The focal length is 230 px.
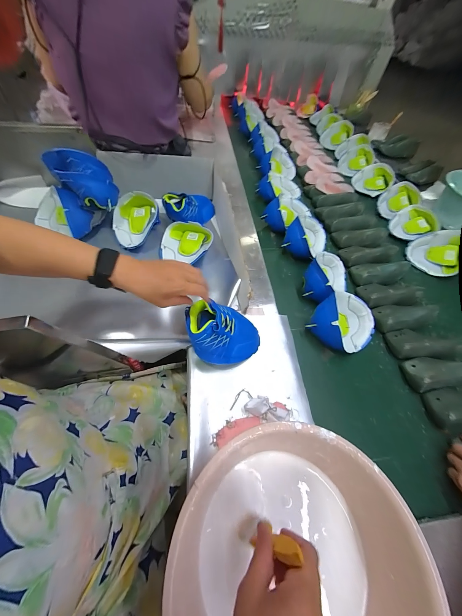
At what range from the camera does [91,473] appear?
269 millimetres

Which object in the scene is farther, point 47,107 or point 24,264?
point 47,107

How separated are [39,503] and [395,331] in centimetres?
75.9

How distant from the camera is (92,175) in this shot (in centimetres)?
59.4

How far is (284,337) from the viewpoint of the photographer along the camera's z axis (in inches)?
22.50

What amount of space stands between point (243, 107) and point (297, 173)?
74.5 cm

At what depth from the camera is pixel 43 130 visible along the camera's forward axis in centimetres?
66.4

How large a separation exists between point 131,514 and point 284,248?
0.752 metres

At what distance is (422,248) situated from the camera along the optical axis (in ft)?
2.721

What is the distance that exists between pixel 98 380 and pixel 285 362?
40.7 centimetres

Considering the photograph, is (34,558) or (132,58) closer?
(34,558)

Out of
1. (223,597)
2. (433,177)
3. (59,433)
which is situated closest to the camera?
(59,433)

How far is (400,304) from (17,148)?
123.9 cm

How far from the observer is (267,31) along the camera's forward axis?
4.184ft

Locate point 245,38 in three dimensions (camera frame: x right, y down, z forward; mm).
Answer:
(81, -1530, 1304)

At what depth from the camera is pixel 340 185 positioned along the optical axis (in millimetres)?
999

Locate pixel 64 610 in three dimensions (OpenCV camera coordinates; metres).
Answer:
(-0.147, 0.267, 0.203)

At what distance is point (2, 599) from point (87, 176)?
72.3cm

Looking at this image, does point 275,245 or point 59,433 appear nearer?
point 59,433

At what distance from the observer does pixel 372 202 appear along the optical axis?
3.447 feet

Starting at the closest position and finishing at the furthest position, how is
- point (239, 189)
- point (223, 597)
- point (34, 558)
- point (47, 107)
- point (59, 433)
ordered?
1. point (34, 558)
2. point (59, 433)
3. point (223, 597)
4. point (239, 189)
5. point (47, 107)

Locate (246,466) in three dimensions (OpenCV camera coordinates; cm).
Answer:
(2.7, 27.1, 39.3)

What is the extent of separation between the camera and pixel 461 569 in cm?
35.9
